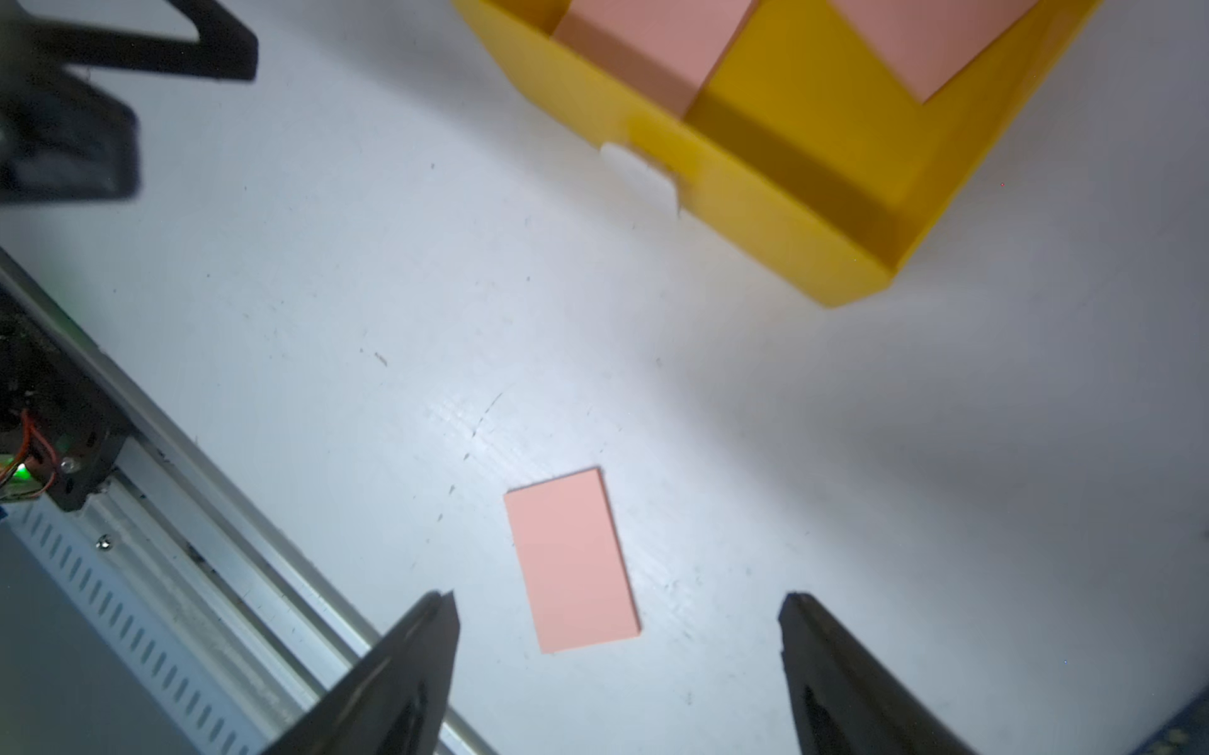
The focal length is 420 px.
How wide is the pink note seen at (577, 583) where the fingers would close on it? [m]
0.051 metres.
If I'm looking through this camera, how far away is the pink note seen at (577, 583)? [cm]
20.8 centimetres.
